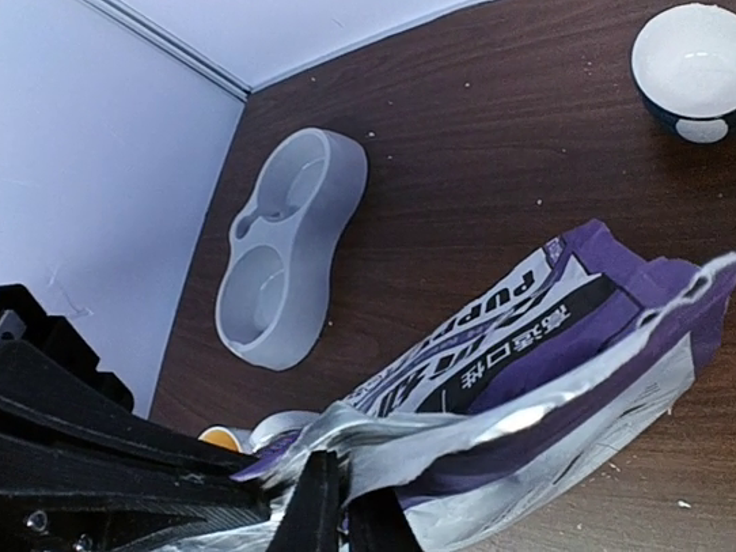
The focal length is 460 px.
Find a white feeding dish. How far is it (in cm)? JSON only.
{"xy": [304, 170], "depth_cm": 60.3}
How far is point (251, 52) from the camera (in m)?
0.80
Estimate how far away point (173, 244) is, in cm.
80.3
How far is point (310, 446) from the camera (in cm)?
8.8
